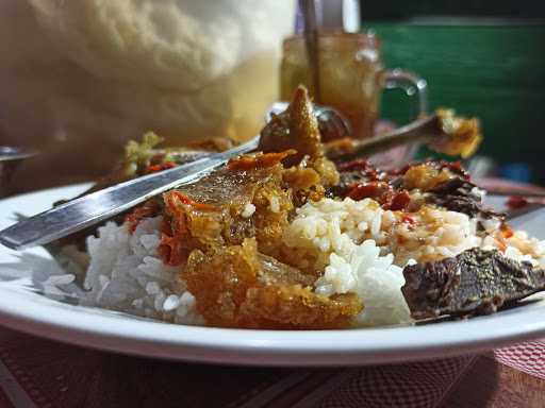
Assess if the dark meat piece at <460, 199> is at a larger distance from the camera than the crispy fried skin at <261, 292>. Format: JSON Answer: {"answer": true}
Work out how far the food on plate at <308, 241> is from the camera's viewpoint. Answer in centimetres. Roughly is fine. Format: JSON Answer: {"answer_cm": 35}
Find the distance between the glass jar and the camera. Answer in centimetres. Roughly is fine. Format: JSON Answer: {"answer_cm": 62}
The surface at <122, 9> and the surface at <236, 235>: which of them is farther from the lens? Format: JSON Answer: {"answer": "surface at <122, 9>"}
what is distance of the surface at <221, 28> to the camera
Answer in centimetres. Roughly is fine. Format: JSON Answer: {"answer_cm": 53}
What's the camera's distance to the surface at <522, 288>? Answer in centimetres. Roughly is fine. Format: JSON Answer: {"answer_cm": 33}
Straight-line distance, the crispy fried skin at <261, 292> to the surface at <221, 28>? Answer in centimetres. Roughly is fine. Format: JSON Answer: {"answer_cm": 26}
